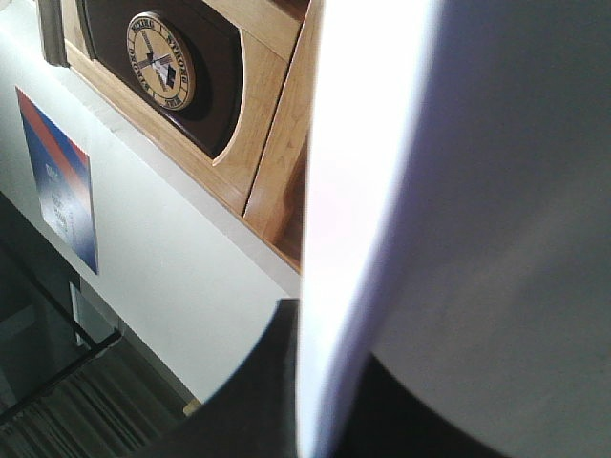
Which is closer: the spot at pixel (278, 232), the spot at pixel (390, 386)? spot at pixel (390, 386)
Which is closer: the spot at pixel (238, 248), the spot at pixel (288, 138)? spot at pixel (288, 138)
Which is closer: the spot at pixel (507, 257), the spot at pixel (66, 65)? spot at pixel (507, 257)
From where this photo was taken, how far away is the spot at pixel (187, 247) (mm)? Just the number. 1075
